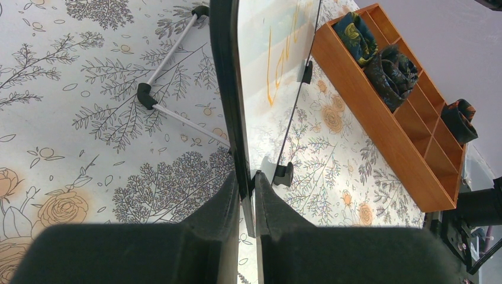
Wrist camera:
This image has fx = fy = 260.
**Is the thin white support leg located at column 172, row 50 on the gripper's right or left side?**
left

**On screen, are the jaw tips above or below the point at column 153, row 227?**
above

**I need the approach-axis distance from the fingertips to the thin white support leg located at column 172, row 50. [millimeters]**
165 millimeters

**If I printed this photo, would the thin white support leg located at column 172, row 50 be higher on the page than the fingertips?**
yes

